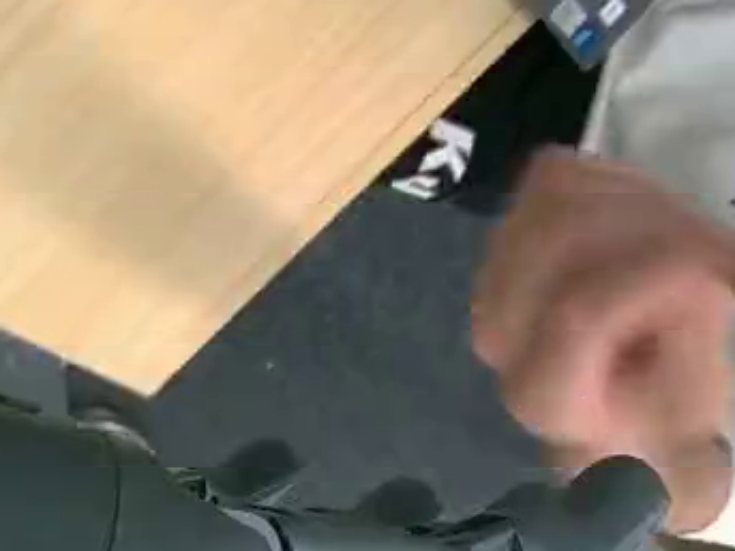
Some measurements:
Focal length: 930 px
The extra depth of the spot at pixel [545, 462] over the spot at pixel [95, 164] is 7.0 ft.
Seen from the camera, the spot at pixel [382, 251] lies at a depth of 5.8 ft.
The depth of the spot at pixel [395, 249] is 5.8 ft.
